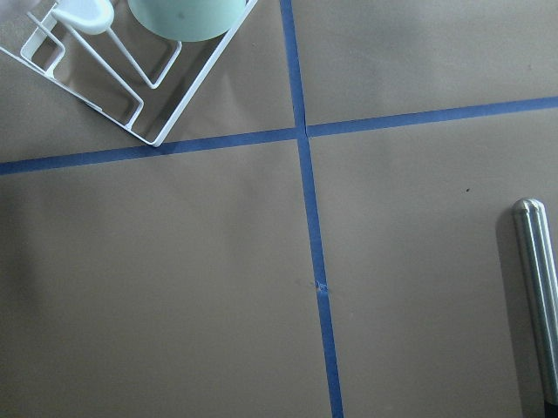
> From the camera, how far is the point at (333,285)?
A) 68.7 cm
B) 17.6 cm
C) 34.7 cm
C
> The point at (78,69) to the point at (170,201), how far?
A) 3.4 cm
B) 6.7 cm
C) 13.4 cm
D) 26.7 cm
C
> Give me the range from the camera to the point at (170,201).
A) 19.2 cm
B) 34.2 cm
B
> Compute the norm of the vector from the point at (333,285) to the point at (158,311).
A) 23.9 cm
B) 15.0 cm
B
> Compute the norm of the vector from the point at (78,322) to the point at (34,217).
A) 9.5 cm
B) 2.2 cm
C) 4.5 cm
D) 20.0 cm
A
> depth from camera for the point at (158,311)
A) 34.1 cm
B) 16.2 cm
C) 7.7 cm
A
